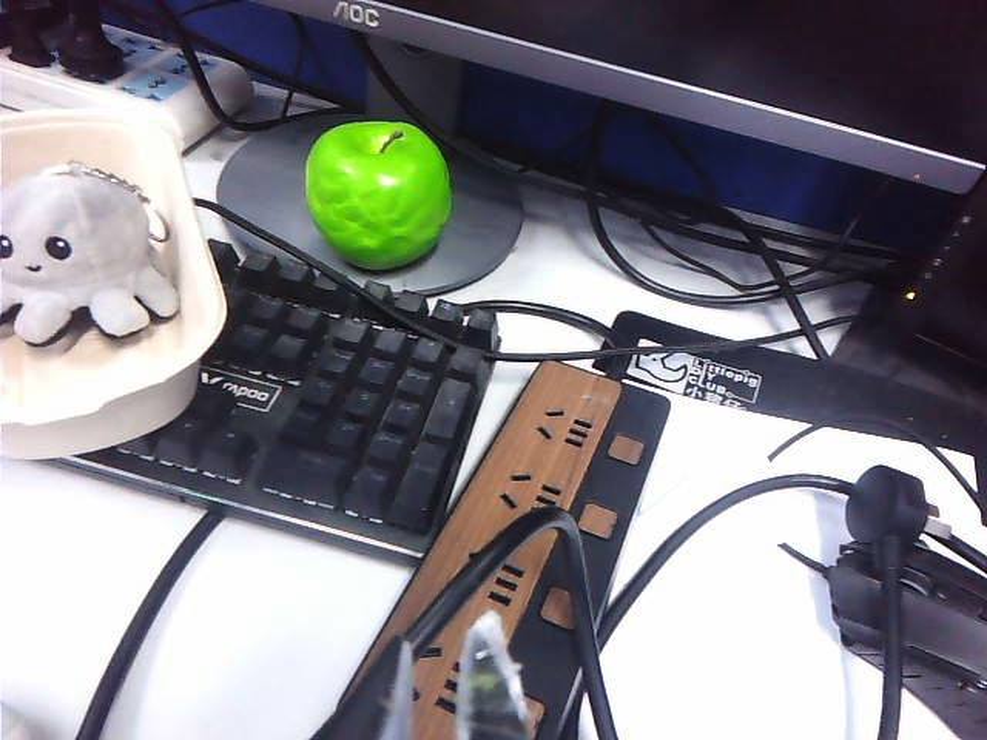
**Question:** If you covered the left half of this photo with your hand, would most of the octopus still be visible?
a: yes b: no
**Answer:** b: no

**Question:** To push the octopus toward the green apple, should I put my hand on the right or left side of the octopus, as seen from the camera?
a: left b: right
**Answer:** a: left

